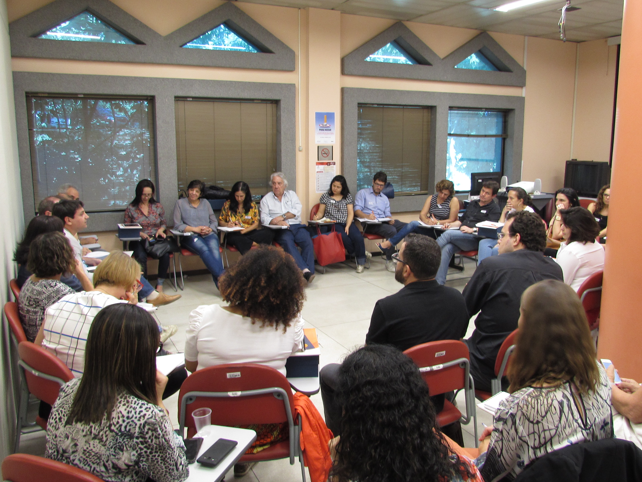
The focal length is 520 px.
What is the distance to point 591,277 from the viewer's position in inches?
128

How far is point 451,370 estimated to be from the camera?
2.30 m

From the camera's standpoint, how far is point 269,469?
8.59ft

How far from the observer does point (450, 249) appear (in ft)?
19.2

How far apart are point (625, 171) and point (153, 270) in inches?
203

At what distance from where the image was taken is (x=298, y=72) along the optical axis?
659cm

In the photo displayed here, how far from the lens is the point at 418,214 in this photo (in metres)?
7.87

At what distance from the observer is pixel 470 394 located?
257cm

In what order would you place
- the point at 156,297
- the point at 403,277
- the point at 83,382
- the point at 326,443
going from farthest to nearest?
the point at 156,297 > the point at 403,277 > the point at 326,443 > the point at 83,382

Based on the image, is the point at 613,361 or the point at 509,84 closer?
the point at 613,361

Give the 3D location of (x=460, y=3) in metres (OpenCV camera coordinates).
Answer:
(1.67, -2.84, 6.11)

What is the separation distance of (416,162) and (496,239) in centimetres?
261

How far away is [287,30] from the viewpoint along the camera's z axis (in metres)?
6.45

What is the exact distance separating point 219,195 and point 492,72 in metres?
4.50

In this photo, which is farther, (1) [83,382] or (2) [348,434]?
(1) [83,382]

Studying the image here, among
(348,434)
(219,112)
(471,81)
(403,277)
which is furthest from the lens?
(471,81)

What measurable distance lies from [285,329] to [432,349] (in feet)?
2.04

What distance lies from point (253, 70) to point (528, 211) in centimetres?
430

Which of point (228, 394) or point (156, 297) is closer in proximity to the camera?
point (228, 394)

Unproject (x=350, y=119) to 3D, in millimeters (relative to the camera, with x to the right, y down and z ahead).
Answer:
(399, -1605, 6867)

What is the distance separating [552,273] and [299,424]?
1.64m

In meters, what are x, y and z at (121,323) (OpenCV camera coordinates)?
(-0.58, 0.24, 1.55)

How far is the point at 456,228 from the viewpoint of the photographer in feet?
19.8
